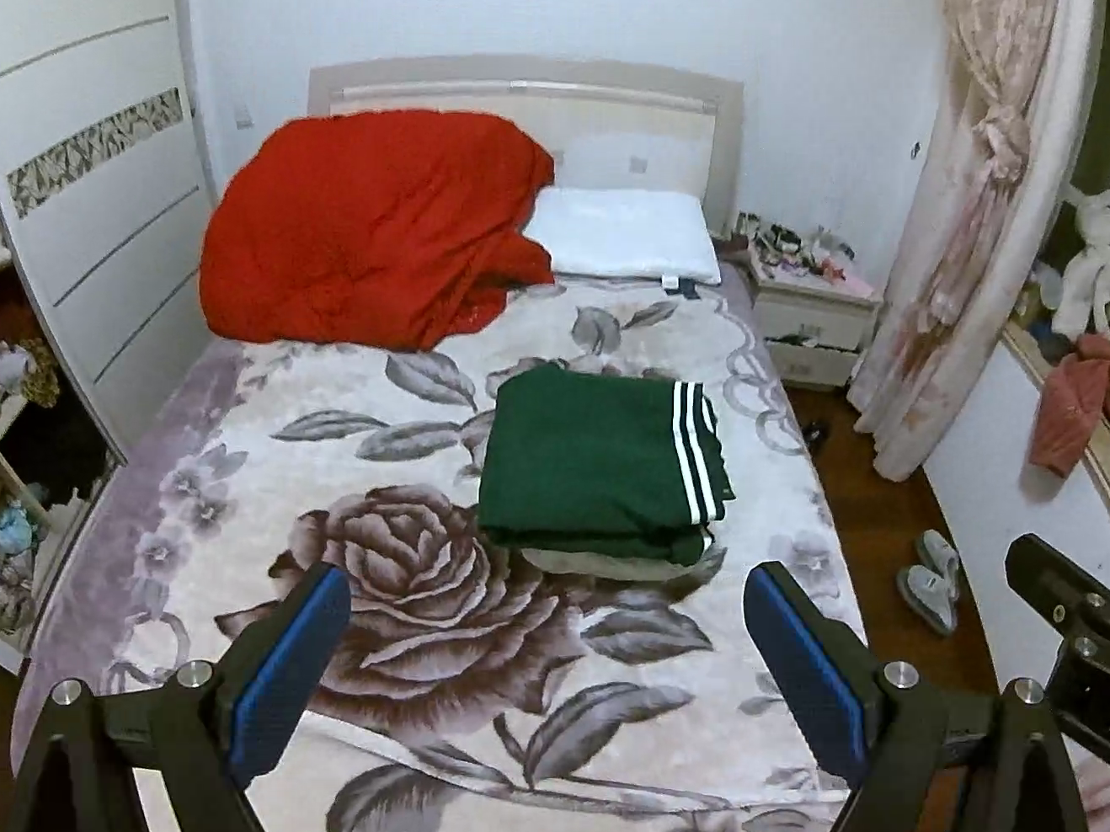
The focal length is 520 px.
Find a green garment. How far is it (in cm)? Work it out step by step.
Pixel: (603, 464)
Edges: (487, 451), (726, 475)
Apparent span = √((726 − 487)² + (475 − 451)²) = 240 px
Real span ≈ 32.9 cm
Depth = focal length × real span / apparent span = 520 × 32.9 / 240 = 71.3 cm
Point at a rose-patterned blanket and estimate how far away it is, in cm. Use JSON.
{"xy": [519, 749], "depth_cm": 55.0}
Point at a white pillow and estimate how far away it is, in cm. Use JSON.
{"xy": [593, 232], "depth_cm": 135.3}
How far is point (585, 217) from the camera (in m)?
1.382
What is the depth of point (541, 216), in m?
1.368
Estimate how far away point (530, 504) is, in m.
0.660
